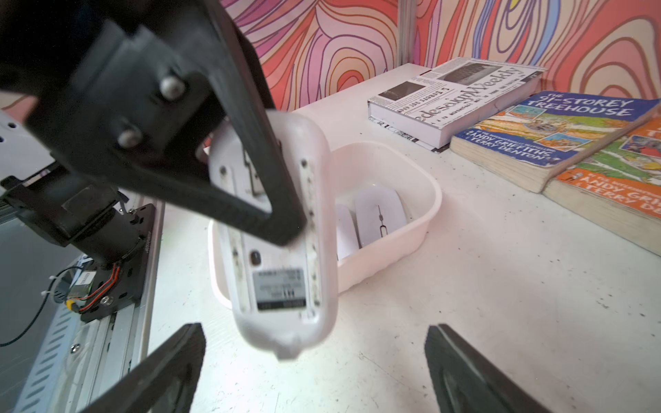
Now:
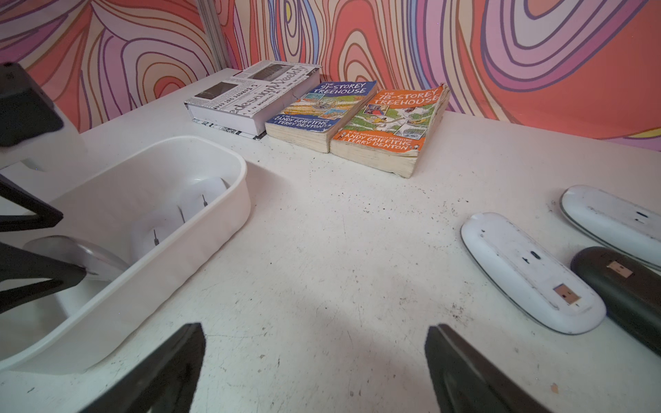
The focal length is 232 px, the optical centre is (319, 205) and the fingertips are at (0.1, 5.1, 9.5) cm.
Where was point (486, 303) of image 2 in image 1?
out of view
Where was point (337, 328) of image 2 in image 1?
out of view
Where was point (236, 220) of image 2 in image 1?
[410, 247]
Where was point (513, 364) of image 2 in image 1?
out of view
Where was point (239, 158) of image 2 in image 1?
[433, 183]
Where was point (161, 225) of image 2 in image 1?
[337, 224]
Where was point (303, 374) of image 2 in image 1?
out of view
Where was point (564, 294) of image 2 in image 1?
out of view
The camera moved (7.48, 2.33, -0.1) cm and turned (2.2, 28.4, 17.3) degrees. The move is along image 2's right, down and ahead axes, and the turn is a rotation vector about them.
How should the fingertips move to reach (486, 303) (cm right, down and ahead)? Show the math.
In image 1: out of view, so can't triangulate
Depth by eye ≈ 20.8 cm
Right of the camera ≈ 15.1 cm
Down from the camera ≈ 8.2 cm
From the fingertips = (right, down, depth) − fingertips = (15.1, 8.2, 20.8) − (0.1, 5.1, 9.5) = (15.0, 3.1, 11.3) cm
Is that point where the fingertips would close? no
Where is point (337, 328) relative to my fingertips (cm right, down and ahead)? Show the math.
In image 1: out of view, so can't triangulate
Depth by eye ≈ 20.3 cm
Right of the camera ≈ 1.6 cm
Down from the camera ≈ 10.1 cm
From the fingertips = (right, down, depth) − fingertips = (1.6, 10.1, 20.3) − (0.1, 5.1, 9.5) = (1.5, 5.0, 10.8) cm
Is that point where the fingertips would close? no
